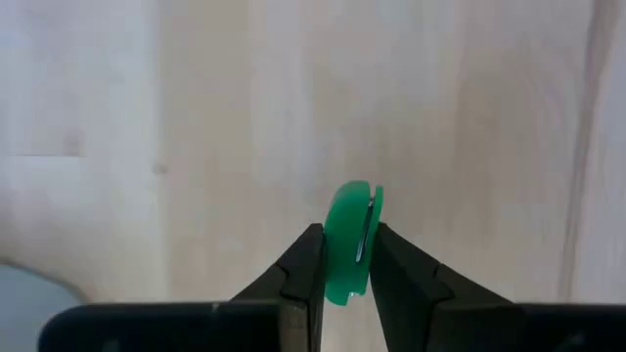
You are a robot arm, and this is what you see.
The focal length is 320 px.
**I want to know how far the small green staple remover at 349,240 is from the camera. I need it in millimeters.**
The camera is 95 millimeters from the small green staple remover at 349,240.

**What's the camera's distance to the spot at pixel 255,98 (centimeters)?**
That's 14.3 centimeters.

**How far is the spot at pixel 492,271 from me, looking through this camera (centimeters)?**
13.8 centimeters, roughly.

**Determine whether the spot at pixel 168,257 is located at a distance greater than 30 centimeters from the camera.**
no

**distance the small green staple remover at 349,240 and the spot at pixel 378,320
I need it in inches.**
Best guess: 3.0 inches.

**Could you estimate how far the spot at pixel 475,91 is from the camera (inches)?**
It's 5.0 inches away.

